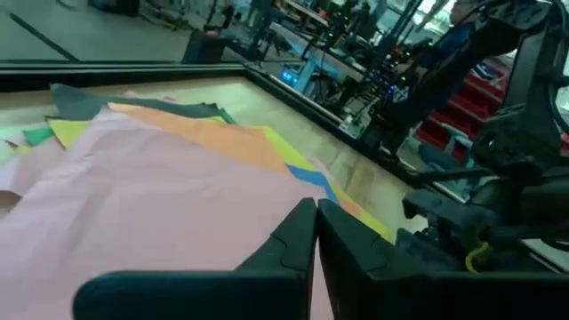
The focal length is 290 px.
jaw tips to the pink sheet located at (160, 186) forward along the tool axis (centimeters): 17
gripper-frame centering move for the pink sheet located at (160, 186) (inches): left 6 and down 3
